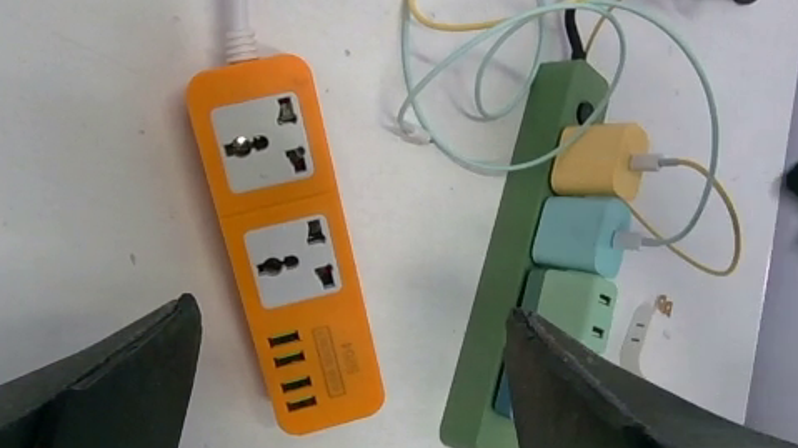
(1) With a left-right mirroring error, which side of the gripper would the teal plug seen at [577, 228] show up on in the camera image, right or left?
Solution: left
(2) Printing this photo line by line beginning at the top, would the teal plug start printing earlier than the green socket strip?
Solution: yes
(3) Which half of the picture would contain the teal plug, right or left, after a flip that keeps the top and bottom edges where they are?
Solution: left
